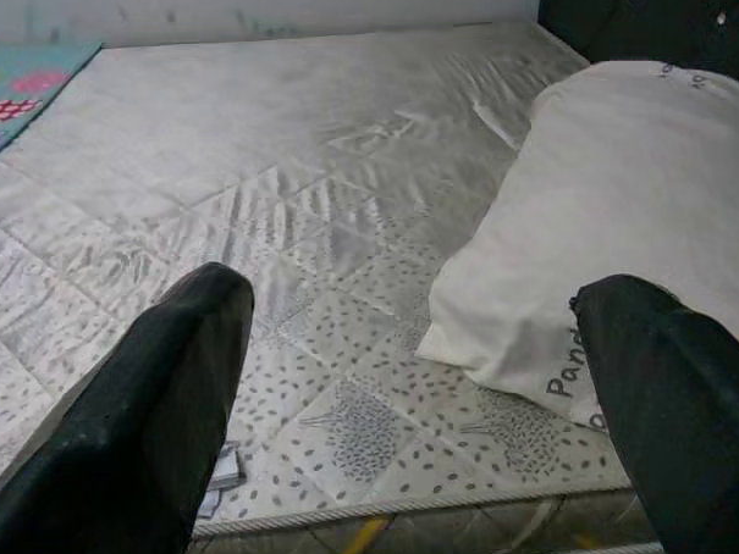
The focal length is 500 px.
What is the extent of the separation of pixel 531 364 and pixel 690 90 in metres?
0.455

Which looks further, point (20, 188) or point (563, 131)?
point (20, 188)

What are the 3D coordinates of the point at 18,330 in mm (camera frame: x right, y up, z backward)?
(-412, -62, -589)

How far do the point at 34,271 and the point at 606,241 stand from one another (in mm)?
697

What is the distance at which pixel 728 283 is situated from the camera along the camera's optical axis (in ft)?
1.362

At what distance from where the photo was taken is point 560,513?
425mm

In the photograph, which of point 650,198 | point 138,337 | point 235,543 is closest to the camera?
point 138,337

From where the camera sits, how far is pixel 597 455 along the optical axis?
1.467ft

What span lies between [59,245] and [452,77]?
2.780ft

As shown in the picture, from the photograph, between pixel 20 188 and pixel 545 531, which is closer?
pixel 545 531

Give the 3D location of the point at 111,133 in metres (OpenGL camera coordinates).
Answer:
(-0.500, 0.278, -0.963)

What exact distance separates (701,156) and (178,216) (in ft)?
2.209

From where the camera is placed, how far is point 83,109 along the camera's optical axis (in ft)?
3.471

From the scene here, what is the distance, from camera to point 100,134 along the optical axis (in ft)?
3.152

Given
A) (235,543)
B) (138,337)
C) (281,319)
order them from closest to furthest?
(138,337) → (235,543) → (281,319)

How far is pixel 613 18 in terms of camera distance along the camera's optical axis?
3.470ft

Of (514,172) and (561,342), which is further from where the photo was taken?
(514,172)

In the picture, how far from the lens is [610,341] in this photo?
91mm

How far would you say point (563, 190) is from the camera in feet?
1.688

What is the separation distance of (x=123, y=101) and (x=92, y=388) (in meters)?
1.198

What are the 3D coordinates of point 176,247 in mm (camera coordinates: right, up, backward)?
(-268, 41, -692)

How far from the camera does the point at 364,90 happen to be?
3.526 ft

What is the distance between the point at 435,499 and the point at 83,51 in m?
1.434
